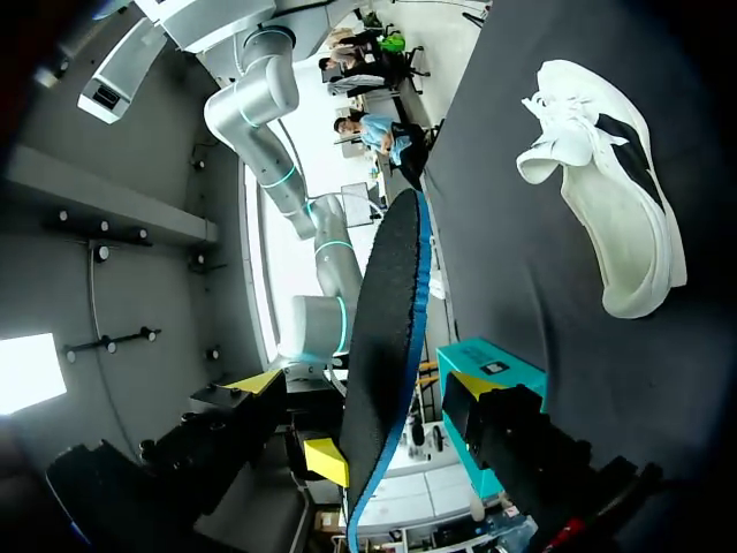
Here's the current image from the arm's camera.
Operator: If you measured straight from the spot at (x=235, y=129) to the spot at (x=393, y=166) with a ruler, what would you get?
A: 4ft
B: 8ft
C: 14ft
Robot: B
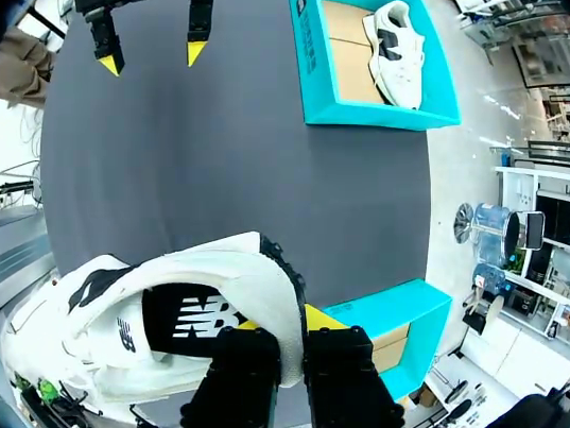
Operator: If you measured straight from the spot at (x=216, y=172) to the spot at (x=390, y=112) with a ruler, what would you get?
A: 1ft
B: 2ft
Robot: A
